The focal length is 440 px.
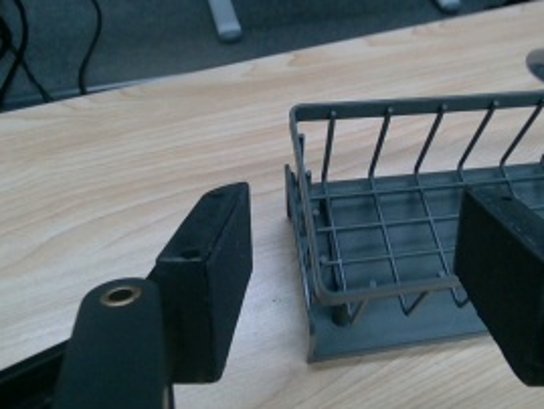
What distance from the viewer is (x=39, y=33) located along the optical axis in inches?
53.16

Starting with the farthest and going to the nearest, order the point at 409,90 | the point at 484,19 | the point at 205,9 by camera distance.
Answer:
the point at 205,9, the point at 484,19, the point at 409,90

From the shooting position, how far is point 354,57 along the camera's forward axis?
1.192 feet

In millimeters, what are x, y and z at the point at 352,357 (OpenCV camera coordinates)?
(45, 84, 242)

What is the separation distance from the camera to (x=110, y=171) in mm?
307

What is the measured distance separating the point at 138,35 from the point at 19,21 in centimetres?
37.4

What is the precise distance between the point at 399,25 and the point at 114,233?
130.9cm

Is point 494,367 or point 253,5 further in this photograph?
point 253,5

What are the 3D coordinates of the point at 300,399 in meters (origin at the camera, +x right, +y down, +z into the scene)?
(0.015, 0.102, 0.232)

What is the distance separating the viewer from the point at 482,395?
23.0cm

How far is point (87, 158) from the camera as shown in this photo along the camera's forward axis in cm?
31.3

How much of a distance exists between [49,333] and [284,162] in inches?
6.80

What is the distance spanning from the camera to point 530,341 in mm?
70

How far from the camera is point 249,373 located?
23.9cm

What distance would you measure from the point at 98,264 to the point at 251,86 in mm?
173

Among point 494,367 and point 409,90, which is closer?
point 494,367

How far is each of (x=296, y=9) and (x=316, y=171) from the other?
1224 mm

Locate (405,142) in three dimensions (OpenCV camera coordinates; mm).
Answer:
(100, -46, 318)

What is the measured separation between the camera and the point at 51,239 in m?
0.282

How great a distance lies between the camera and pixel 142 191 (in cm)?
29.8

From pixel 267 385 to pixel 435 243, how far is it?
0.128 meters

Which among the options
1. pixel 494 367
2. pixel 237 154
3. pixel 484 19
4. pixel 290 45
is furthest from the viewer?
pixel 290 45
